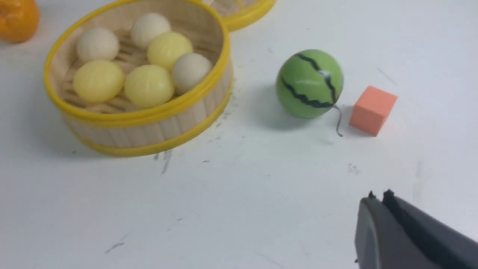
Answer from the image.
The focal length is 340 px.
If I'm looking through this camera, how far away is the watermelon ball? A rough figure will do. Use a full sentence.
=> The image puts the watermelon ball at a depth of 36 cm.
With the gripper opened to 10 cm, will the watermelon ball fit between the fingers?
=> yes
